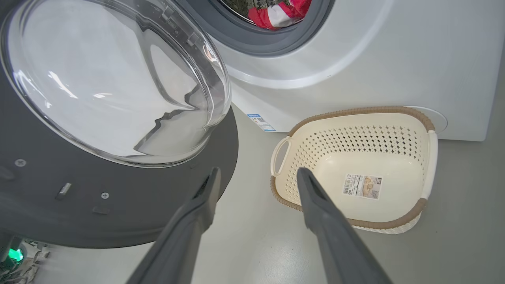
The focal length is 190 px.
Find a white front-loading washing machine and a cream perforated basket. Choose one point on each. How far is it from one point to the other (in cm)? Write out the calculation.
White front-loading washing machine: pixel (372, 52), depth ~ 29.5 cm
Cream perforated basket: pixel (371, 142), depth ~ 47.2 cm
Difference in the image plane ~ 16.4 cm
Depth difference = 47.2 - 29.5 = 17.7 cm
Distance = sqrt(difference in the image plane**2 + depth difference**2) = sqrt(16.4**2 + 17.7**2) = 24.1 cm
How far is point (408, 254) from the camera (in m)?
0.367
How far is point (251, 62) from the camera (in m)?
0.477
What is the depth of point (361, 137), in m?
0.474
